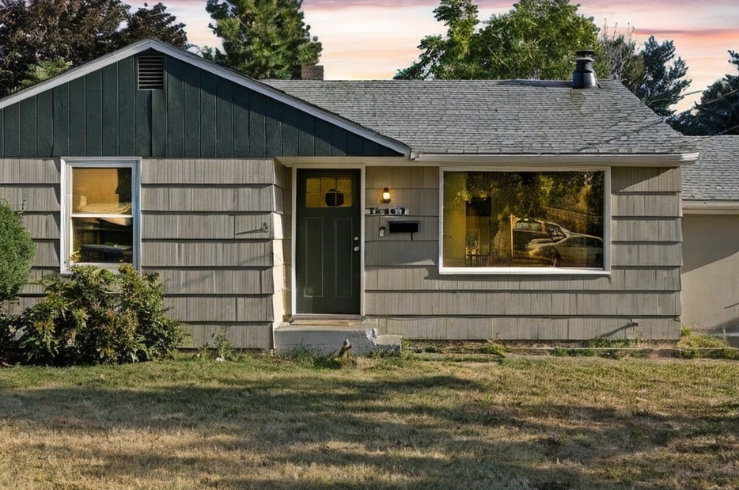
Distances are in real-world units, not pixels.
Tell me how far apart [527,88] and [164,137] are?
19.9ft

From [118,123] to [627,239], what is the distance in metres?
6.85

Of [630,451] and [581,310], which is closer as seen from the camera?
[630,451]

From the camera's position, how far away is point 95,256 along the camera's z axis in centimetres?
1114

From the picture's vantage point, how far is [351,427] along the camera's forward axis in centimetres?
712

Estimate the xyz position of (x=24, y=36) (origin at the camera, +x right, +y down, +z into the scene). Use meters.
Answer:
(-12.87, -7.80, 32.37)

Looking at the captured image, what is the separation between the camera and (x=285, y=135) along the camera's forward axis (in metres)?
10.8

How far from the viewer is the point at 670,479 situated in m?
5.67

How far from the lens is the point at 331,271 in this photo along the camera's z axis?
12.0m

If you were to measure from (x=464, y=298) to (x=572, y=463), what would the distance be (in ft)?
18.5

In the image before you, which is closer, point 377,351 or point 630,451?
point 630,451

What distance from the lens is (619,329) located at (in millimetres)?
11580

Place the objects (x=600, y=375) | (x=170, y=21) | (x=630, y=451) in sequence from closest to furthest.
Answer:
(x=630, y=451), (x=600, y=375), (x=170, y=21)

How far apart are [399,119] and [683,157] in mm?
4015

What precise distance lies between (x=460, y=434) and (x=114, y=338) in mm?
4972

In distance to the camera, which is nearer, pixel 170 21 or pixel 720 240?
pixel 720 240

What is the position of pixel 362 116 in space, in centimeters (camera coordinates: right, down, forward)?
(-10, -192, 1291)

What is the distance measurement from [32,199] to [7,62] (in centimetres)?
2468

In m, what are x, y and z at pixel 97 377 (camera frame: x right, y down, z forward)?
(-2.91, 1.42, 9.26)

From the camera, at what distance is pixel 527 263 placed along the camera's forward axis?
464 inches

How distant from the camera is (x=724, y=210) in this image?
13.2 metres

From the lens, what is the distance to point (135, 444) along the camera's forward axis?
649 cm

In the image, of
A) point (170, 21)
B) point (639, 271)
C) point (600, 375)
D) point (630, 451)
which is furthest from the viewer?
point (170, 21)
